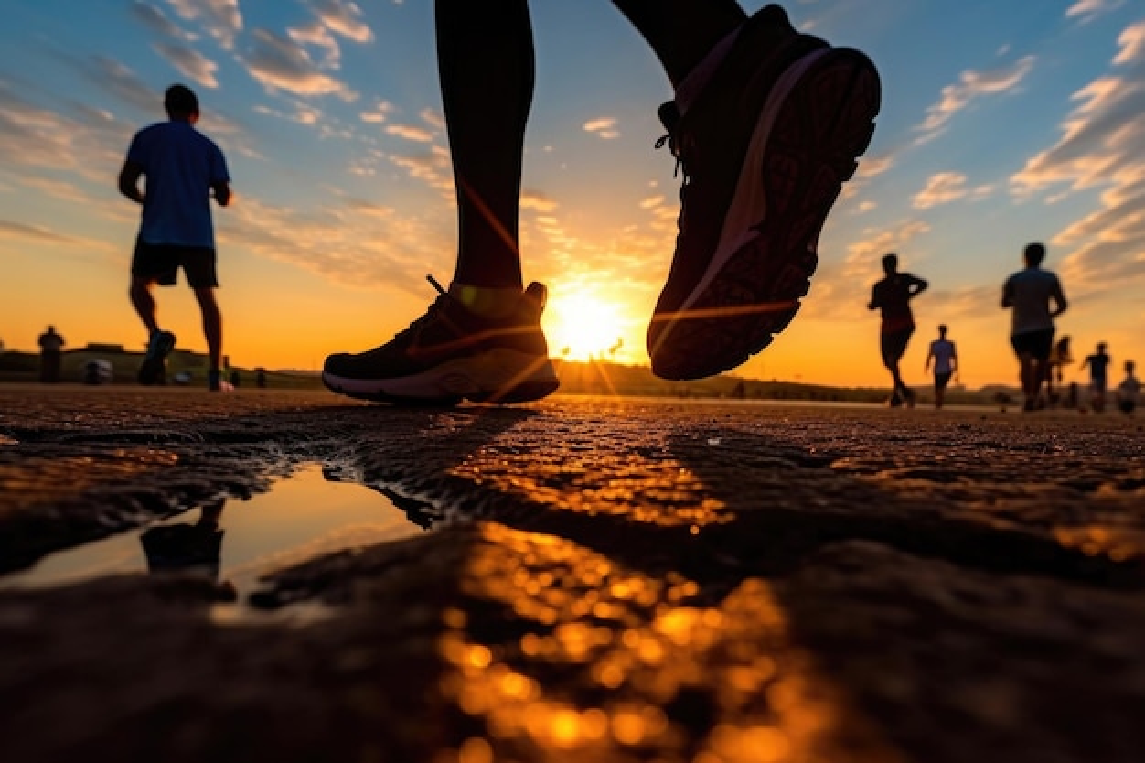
> Give me the width of the blue t-shirt seen at (178,183), please. Measure in m.
0.47 m
> What distance separates the silhouetted runner seen at (178,224) from the camera, in m?
4.89 m
> What would a ruler say the silhouetted runner seen at (178,224) is, lengthwise, in m?
1.68 m
> Longest side of the dark shorts seen at (171,264) — how long, in m?
0.48 m
> For this image, determine the depth of the blue t-shirt seen at (178,183). Measure in m.
4.89 m
